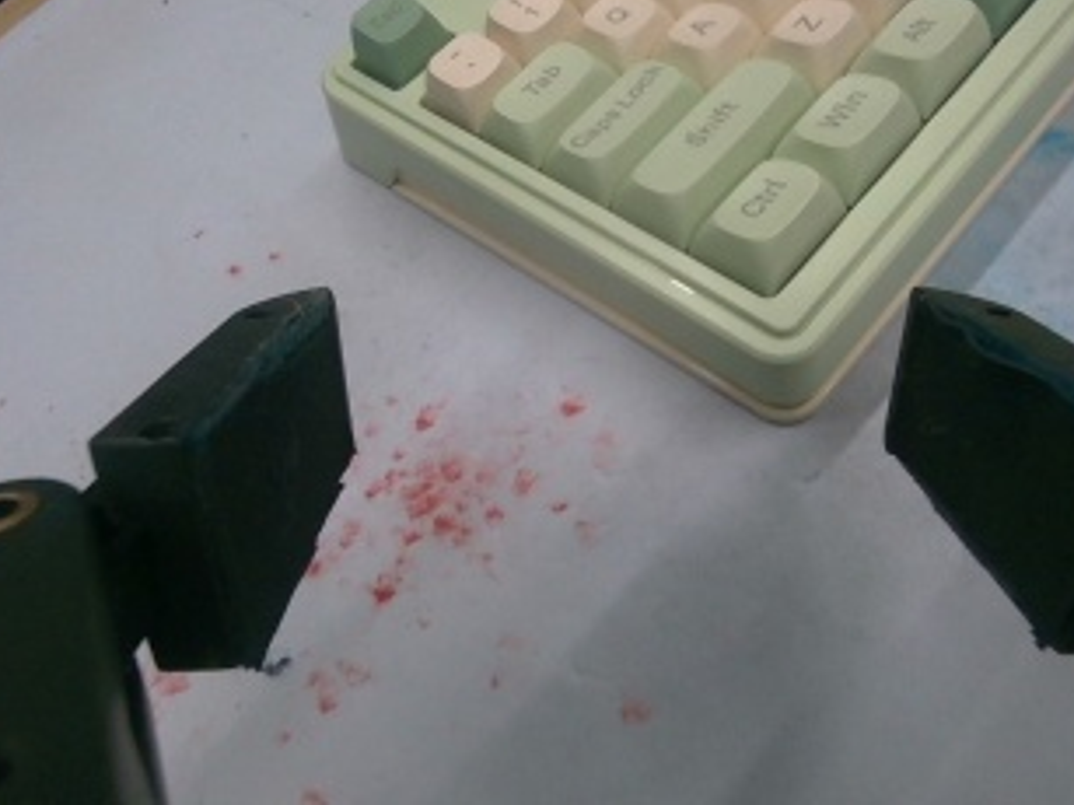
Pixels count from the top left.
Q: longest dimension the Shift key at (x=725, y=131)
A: 40 millimeters
